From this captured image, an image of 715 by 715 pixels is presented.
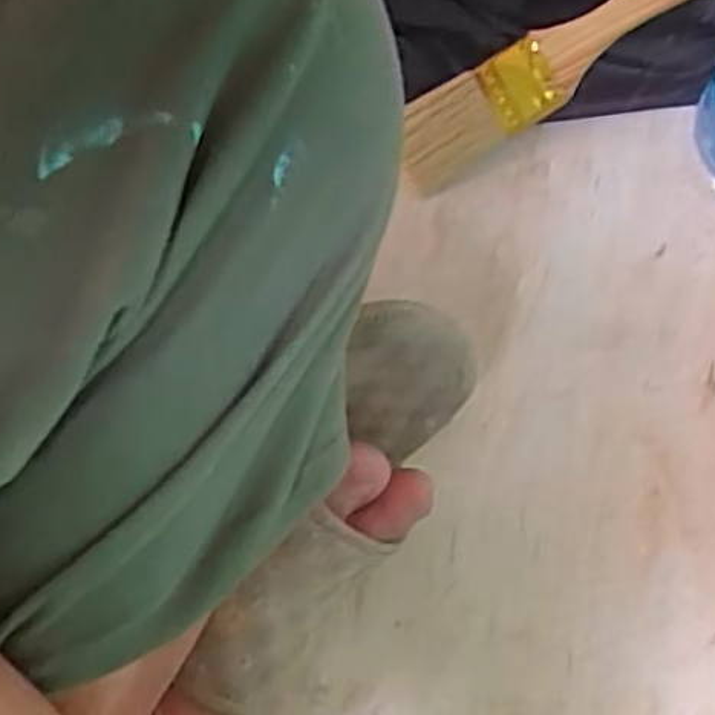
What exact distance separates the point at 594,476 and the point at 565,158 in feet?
0.46

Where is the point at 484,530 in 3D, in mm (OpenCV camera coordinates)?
(50, 68, 390)

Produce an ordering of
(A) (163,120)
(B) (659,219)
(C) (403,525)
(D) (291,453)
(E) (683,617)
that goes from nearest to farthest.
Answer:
(A) (163,120)
(D) (291,453)
(C) (403,525)
(E) (683,617)
(B) (659,219)

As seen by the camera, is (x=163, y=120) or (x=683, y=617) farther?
(x=683, y=617)

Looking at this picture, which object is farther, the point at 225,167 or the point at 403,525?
the point at 403,525

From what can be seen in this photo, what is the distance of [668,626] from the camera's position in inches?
15.06

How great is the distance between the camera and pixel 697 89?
0.43 meters

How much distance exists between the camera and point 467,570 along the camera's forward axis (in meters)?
0.39

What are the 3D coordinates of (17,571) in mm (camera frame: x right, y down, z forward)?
(-71, 44, 206)

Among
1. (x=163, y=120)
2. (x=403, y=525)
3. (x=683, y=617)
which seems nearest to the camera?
(x=163, y=120)

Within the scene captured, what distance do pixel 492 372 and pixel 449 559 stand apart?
0.08m

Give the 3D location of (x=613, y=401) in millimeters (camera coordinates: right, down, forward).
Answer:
(104, 18, 405)

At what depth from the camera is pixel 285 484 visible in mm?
230

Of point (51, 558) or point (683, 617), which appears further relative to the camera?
point (683, 617)

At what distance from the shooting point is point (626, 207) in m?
0.43

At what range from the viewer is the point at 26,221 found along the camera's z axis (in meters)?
0.17

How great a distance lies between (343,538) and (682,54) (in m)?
0.27

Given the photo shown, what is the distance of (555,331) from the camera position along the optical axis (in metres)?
0.41

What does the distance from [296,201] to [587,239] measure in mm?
256

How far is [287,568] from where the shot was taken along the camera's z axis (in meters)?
0.30

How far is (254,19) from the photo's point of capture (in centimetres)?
17.6

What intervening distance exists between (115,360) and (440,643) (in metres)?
0.24

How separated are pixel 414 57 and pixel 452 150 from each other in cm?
4.7
